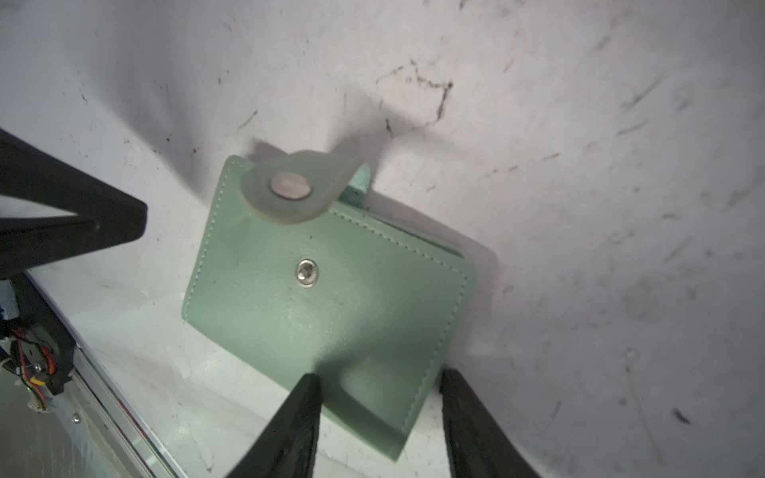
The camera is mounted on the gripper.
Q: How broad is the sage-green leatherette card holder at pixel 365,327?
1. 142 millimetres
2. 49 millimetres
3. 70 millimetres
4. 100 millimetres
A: 3.
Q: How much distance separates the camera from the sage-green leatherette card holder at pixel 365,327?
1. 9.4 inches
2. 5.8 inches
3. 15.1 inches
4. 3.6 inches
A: 4.
